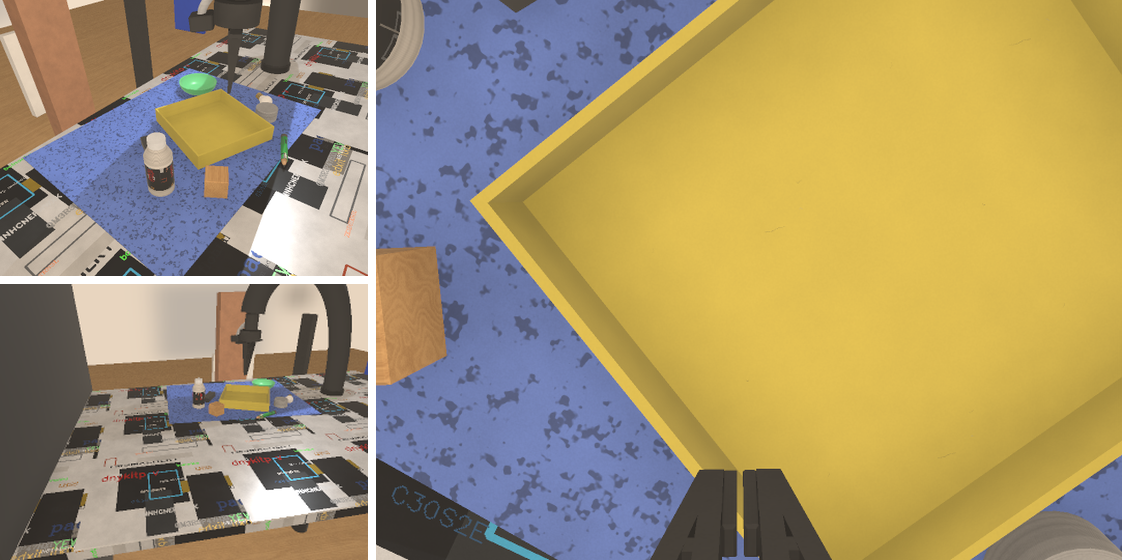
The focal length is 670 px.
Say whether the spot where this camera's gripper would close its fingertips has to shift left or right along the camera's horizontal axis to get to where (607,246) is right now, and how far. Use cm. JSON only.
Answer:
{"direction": "left", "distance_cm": 4.8}

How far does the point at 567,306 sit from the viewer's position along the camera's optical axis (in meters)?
0.206

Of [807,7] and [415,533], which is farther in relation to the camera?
[415,533]

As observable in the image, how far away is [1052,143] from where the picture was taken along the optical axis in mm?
228

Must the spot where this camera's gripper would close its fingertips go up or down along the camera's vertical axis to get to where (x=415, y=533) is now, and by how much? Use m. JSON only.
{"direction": "down", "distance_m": 0.061}

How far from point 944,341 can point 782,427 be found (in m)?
0.065

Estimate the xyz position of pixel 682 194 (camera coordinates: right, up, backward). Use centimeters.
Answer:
(-2.3, 3.0, -23.1)

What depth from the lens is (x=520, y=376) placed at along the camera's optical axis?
0.243 m

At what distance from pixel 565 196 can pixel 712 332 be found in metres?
0.070

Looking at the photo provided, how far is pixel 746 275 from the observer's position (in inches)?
9.24

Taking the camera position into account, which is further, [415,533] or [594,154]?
[415,533]

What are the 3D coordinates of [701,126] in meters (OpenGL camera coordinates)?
(-0.016, 0.052, -0.229)

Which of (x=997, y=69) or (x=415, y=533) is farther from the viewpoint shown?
(x=415, y=533)

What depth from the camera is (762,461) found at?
243 millimetres

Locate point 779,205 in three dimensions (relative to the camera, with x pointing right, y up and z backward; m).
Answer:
(0.011, 0.026, -0.232)

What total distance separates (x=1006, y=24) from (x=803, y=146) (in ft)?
0.256

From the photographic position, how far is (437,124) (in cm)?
23.2

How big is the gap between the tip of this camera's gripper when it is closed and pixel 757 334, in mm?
122

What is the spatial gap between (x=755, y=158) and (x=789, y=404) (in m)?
0.088

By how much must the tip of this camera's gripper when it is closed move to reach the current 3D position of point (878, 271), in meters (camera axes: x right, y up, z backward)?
(0.047, 0.038, -0.118)

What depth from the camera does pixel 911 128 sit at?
0.747 ft

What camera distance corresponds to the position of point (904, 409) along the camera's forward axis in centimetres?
24.0

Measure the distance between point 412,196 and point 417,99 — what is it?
33 millimetres

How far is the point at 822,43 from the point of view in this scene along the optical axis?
0.225 metres
